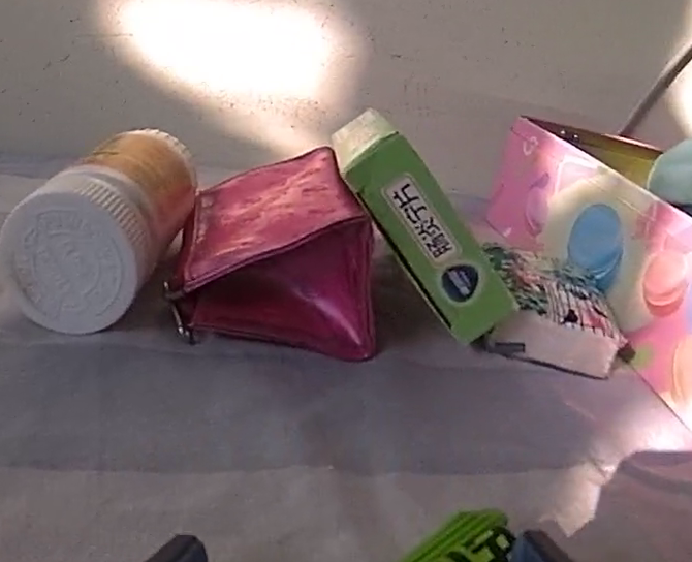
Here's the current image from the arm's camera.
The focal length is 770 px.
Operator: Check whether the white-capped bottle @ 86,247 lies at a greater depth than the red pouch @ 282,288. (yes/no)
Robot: No.
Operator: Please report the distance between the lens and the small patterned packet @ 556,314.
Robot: 29.3 cm.
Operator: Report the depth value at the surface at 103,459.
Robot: 19.2 cm.
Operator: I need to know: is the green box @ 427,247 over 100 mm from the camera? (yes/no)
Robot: Yes.
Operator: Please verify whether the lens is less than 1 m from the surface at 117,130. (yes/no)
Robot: Yes.
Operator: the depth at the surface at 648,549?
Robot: 20.3 cm.
